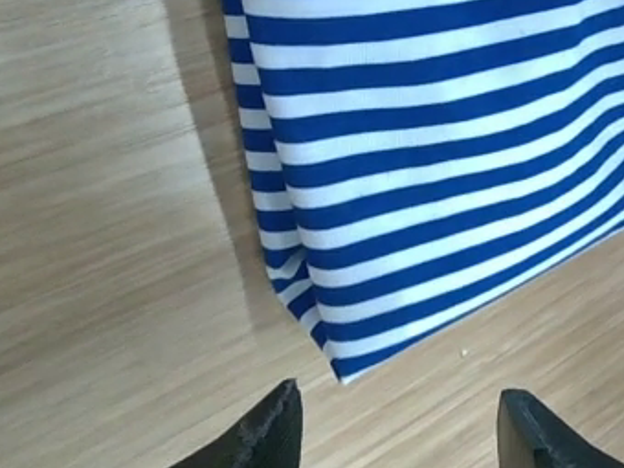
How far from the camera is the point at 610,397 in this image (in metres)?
0.281

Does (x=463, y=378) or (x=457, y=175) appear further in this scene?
(x=463, y=378)

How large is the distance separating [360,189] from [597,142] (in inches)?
3.10

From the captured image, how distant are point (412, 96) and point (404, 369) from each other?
0.303 feet

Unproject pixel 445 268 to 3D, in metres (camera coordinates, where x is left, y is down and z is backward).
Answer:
(-0.033, 0.009, -0.175)

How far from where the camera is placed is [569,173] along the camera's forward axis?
188mm

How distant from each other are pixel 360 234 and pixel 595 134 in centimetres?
7.9

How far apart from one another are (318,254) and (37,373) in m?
0.065

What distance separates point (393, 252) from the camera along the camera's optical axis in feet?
0.548

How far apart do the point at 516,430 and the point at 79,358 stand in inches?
3.91

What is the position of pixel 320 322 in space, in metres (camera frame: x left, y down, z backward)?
(-0.002, 0.022, -0.177)

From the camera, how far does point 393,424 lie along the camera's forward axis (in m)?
0.220

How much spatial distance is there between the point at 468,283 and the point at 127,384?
0.086 meters

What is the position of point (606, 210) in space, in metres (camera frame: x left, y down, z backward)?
(-0.088, -0.008, -0.207)

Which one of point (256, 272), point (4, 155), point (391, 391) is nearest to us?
point (4, 155)

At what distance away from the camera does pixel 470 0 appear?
0.158 meters

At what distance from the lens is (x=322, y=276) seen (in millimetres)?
164

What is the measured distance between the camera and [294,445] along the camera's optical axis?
0.412ft

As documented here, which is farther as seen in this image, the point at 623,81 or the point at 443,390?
the point at 443,390

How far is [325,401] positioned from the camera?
20.4 centimetres

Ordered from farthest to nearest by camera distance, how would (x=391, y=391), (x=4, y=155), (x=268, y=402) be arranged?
(x=391, y=391) → (x=4, y=155) → (x=268, y=402)

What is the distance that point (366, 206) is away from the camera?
0.161 metres

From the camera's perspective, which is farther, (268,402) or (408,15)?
(408,15)
